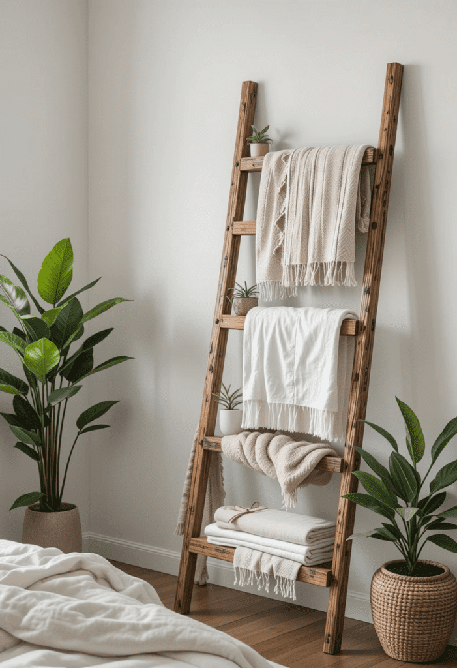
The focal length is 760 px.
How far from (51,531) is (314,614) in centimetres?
113

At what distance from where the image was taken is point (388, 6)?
2754mm

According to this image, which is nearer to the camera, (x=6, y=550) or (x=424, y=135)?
(x=6, y=550)

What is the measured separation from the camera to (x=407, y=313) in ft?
8.97

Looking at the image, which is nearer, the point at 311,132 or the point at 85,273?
the point at 311,132

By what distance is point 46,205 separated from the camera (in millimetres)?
3633

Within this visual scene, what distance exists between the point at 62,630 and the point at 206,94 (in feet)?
8.23

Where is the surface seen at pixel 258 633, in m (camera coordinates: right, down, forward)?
(0.11, 1.08, 2.73)

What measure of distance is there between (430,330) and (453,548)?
0.74 meters

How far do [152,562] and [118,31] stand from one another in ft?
8.33

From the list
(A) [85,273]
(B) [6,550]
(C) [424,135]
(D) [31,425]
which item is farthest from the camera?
(A) [85,273]

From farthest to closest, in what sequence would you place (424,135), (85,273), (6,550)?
(85,273) > (424,135) > (6,550)

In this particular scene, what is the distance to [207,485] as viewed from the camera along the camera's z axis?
10.3 ft

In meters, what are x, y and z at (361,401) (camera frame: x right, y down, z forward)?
(0.47, 0.24, 2.65)

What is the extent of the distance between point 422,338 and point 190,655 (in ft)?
5.33

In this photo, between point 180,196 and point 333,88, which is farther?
point 180,196

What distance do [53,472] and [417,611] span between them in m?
1.62

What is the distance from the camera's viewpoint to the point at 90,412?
338 cm

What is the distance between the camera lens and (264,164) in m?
2.92

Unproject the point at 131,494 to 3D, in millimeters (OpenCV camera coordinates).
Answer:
(-468, 774, 3645)

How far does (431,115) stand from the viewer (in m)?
2.66

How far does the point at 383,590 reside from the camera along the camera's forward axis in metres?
2.45

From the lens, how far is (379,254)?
268 centimetres
